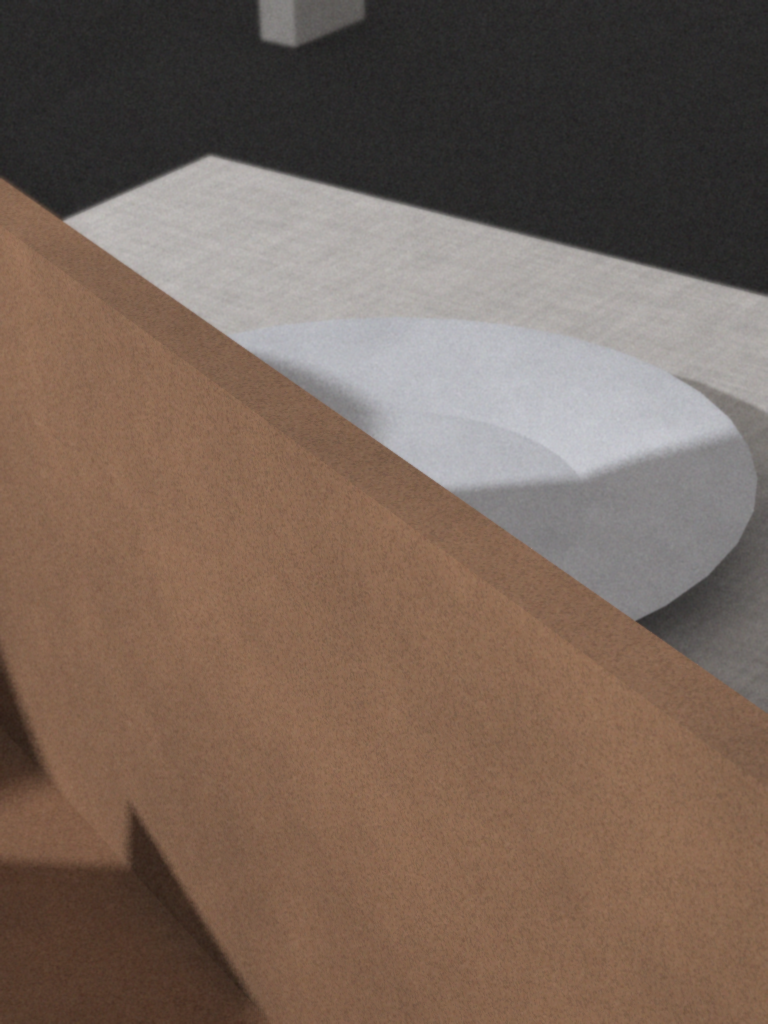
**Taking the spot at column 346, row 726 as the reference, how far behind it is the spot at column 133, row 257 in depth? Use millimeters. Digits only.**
517

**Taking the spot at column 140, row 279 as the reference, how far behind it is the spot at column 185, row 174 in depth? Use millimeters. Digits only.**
540

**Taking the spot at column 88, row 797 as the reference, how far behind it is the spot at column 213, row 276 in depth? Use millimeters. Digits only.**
341

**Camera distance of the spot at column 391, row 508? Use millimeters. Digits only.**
478

